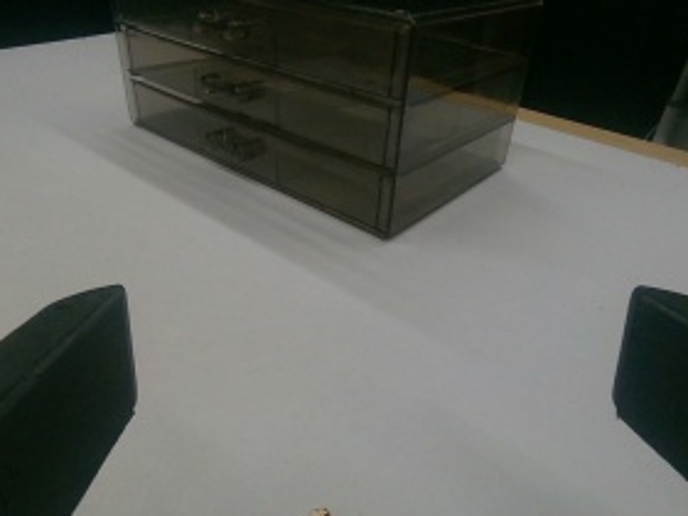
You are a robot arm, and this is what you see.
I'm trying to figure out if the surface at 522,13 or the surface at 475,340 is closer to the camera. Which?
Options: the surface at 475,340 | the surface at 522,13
the surface at 475,340
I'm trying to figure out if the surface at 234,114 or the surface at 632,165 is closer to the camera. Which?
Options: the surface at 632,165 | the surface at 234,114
the surface at 234,114
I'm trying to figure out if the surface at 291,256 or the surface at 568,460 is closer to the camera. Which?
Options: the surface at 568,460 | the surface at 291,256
the surface at 568,460
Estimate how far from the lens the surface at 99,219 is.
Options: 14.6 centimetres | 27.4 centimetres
27.4 centimetres
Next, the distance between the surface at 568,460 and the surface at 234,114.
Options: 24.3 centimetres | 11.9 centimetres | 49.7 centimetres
24.3 centimetres
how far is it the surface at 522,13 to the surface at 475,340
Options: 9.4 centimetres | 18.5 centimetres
18.5 centimetres
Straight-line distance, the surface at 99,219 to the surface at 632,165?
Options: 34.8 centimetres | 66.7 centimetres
34.8 centimetres
